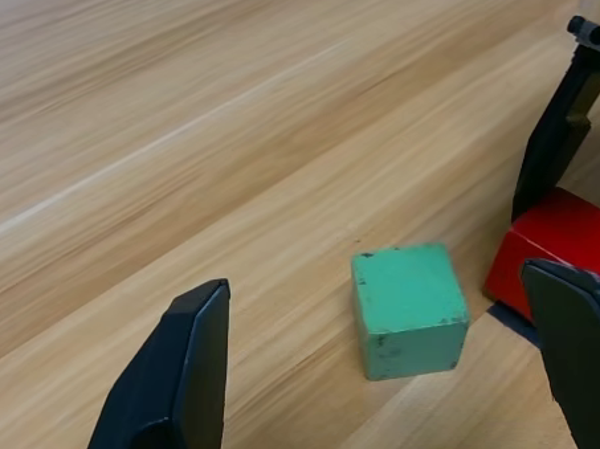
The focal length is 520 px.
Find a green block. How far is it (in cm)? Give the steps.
Location: (408, 310)
Endpoints: (404, 247), (419, 373)
Apparent size = sqrt((419 - 404)^2 + (373 - 247)^2) = 127 px
Actual size ≈ 5.4 cm
Depth = focal length * actual size / apparent size = 520 * 5.4 / 127 = 22.1 cm
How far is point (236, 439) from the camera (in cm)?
21.3
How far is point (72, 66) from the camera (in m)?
0.39
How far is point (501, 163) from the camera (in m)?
0.30
